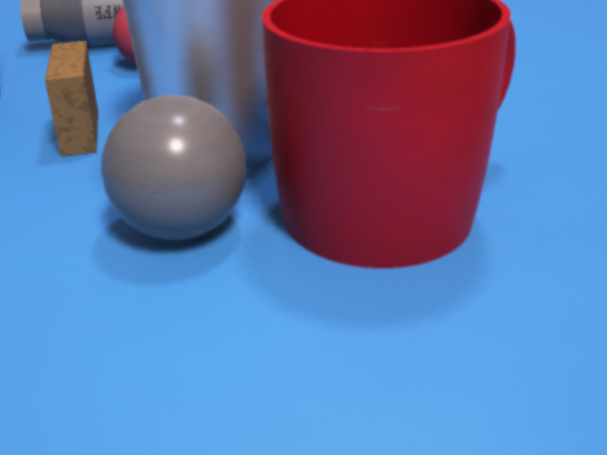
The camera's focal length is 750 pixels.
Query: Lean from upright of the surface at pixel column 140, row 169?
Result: 26 deg
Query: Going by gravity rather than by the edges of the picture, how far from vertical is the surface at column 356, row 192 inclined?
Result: 4 deg
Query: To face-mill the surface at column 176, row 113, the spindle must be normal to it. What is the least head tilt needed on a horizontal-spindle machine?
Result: 71 deg
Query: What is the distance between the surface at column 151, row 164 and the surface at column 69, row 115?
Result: 4.5 in
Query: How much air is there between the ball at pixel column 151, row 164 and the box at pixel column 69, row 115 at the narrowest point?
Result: 2.4 in
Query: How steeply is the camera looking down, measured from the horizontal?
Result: 32 deg
